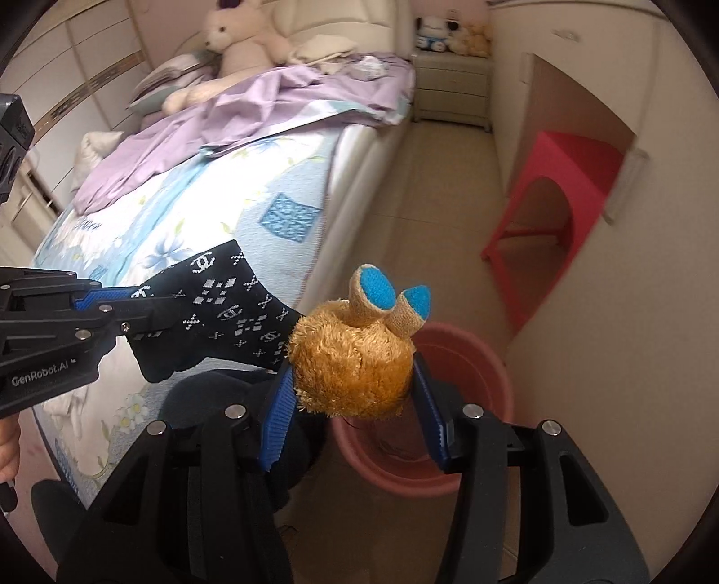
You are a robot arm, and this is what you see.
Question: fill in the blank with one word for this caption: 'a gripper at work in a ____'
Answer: bedroom

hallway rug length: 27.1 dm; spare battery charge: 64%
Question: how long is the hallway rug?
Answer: 27.1 dm

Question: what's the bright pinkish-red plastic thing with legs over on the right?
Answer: a plastic stool

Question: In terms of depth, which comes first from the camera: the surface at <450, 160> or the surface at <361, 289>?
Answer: surface at <361, 289>

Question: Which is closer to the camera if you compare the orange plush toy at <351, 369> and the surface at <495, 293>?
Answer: orange plush toy at <351, 369>

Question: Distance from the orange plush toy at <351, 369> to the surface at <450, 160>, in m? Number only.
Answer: 1.259

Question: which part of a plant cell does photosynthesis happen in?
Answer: the chloroplast

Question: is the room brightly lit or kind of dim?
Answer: kind of dim

